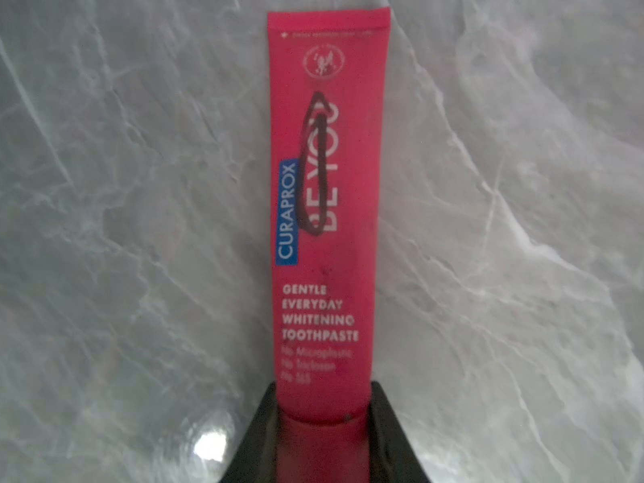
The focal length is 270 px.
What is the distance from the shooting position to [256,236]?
100 mm

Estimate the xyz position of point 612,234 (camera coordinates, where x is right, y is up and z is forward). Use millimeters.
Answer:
(118, 3, 105)

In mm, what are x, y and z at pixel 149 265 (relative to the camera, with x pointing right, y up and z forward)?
(-61, -8, 98)

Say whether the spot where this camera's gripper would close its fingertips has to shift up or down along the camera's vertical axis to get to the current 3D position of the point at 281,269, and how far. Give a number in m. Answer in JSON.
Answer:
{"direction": "up", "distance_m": 0.042}

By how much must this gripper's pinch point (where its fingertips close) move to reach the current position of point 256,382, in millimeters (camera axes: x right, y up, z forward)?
(-27, 3, 3)

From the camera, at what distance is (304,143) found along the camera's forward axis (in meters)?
0.09

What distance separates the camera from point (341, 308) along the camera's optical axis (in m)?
0.08

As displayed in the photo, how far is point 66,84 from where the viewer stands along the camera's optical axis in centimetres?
10.0

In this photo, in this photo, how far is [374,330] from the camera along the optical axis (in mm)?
100

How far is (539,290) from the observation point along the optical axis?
4.05 inches

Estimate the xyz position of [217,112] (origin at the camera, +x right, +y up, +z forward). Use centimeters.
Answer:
(-3.8, 4.4, 10.1)

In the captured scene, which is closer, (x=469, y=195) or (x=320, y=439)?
(x=320, y=439)

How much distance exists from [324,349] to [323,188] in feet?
0.16

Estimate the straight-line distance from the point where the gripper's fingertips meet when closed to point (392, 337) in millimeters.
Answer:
29

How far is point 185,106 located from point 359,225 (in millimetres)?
76

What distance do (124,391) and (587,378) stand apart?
174 mm

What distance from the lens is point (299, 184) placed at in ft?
0.29

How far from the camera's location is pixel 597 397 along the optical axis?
0.335 ft

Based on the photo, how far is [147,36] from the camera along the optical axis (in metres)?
0.10

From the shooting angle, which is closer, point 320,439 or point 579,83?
point 320,439

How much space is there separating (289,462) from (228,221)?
0.08 metres

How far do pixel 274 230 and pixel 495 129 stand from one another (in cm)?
9.4

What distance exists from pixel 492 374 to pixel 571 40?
132 millimetres

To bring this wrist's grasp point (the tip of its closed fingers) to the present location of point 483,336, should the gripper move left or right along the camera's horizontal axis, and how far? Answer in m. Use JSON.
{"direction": "right", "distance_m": 0.059}
